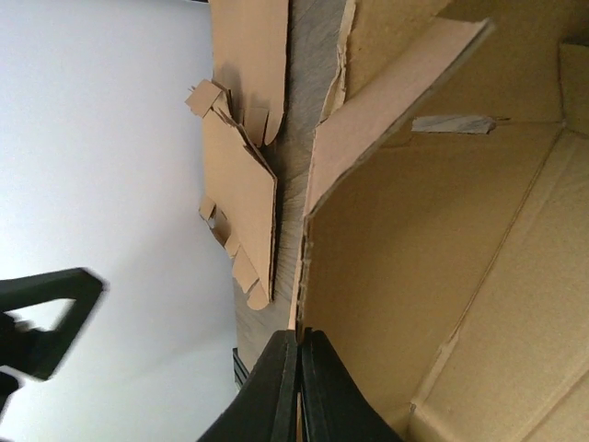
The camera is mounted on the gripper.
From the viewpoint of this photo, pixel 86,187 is 64 centimetres away.
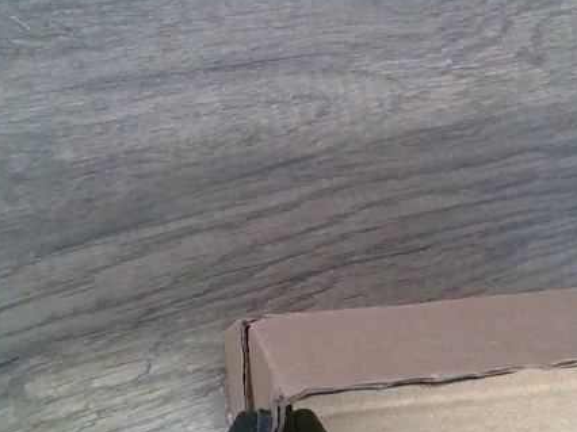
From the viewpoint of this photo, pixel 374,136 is 24 centimetres away.
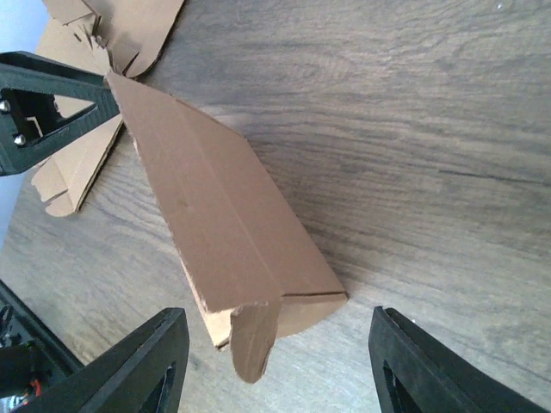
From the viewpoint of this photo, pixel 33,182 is 53 centimetres away.
